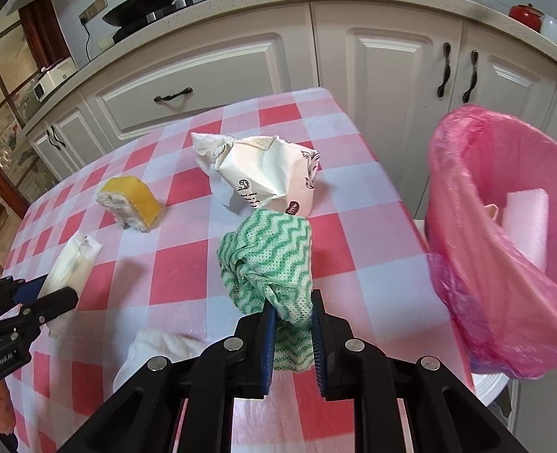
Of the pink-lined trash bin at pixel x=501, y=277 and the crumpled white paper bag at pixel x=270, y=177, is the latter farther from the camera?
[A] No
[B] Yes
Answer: [B] Yes
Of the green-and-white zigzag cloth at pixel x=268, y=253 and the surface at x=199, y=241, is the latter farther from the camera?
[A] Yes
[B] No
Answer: [A] Yes
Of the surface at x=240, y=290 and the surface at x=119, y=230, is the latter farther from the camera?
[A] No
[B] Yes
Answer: [B] Yes
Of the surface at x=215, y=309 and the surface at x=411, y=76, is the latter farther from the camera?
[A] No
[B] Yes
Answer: [B] Yes
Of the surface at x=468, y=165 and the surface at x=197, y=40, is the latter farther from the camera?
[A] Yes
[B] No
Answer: [A] Yes
